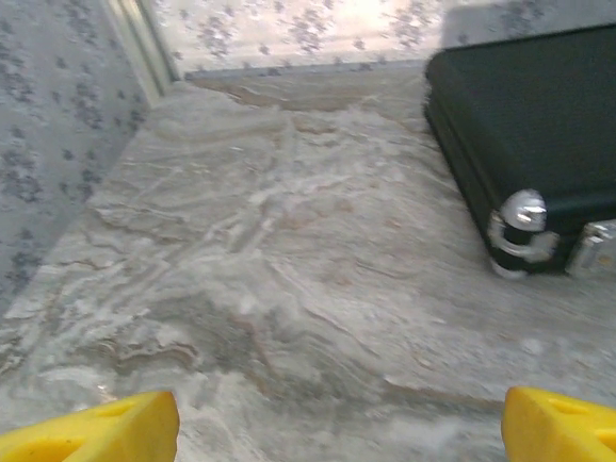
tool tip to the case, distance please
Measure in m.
Something like 0.242 metres.
